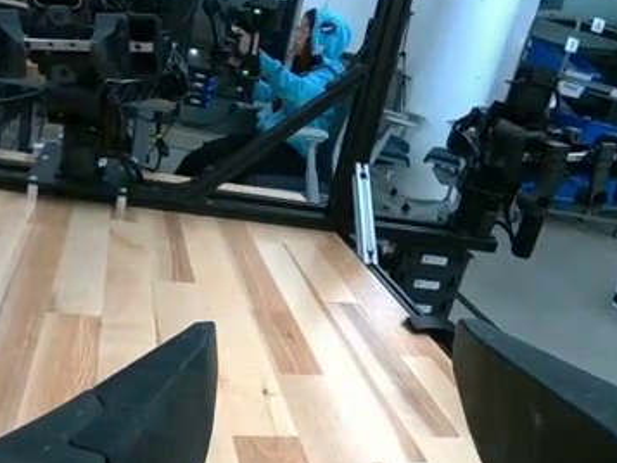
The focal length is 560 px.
- How far into the scene is pixel 445,64, counting from the camera in centimeters? Return JSON.
- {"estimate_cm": 448.0}
- Is the separation between pixel 356,215 and the camera under 200cm? Return JSON.
- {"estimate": true}
- So how much further back is pixel 306,327 than pixel 284,363, then in centimeters? Return JSON.
- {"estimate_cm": 7.1}
- What depth does the camera see pixel 94,14 at in centimeters? Return JSON.
- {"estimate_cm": 53.5}
